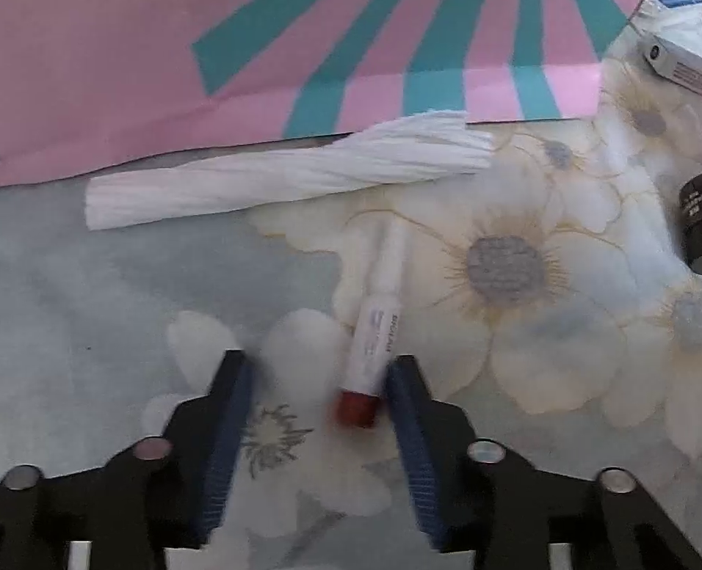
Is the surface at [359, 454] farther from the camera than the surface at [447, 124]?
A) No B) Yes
A
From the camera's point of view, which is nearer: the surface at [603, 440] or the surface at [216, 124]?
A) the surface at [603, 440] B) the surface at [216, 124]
A
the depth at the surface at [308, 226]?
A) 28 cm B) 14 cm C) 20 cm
B
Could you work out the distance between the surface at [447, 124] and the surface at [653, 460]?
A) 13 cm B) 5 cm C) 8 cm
A
